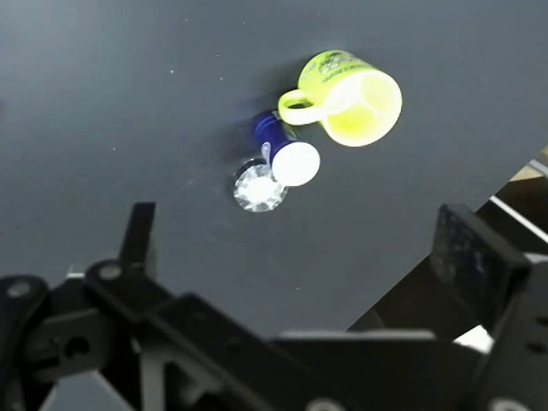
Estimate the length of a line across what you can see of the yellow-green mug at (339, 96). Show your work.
Physical size: about 12.0 cm
Opposite edges: (299, 80), (397, 119)
Apparent size = sqrt((397 - 299)^2 + (119 - 80)^2) = 105 px
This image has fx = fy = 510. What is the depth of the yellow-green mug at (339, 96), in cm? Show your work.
Depth = focal length * physical size / apparent size = 510 * 12.0 / 105 = 58.3 cm
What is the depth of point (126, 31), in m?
0.58
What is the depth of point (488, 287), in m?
0.13
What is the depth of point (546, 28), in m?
0.65
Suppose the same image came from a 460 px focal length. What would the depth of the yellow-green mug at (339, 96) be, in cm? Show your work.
Depth = focal length * physical size / apparent size = 460 * 12.0 / 105 = 52.6 cm
